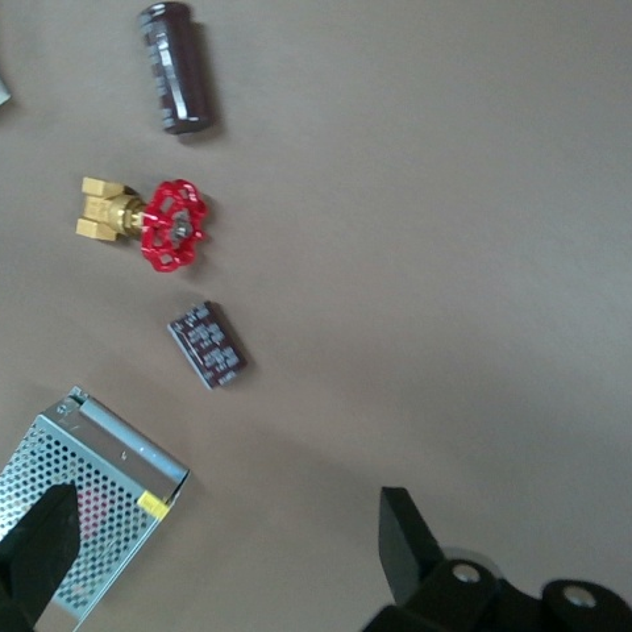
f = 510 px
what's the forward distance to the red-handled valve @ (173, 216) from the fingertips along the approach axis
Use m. Projected onto the approach axis, the distance from the fingertips to the red-handled valve @ (173, 216) comes to 0.116 m.
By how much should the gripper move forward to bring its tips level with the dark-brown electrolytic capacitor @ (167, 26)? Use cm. The approach-axis offset between the TCP and the dark-brown electrolytic capacitor @ (167, 26) is 12.1 cm.
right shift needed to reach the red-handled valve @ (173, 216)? No
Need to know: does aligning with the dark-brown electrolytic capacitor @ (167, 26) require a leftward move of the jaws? Yes
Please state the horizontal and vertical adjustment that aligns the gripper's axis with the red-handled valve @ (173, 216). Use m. To line the gripper up with the red-handled valve @ (173, 216) in its own frame, it should move 0.036 m left and 0.108 m up.
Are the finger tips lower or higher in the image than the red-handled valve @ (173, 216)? The finger tips are lower in the image.
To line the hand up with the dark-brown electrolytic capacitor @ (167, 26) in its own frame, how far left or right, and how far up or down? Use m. To line the gripper up with the dark-brown electrolytic capacitor @ (167, 26) in its own frame, it should move 0.039 m left and 0.207 m up.
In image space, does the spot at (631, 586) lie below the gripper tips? Yes.
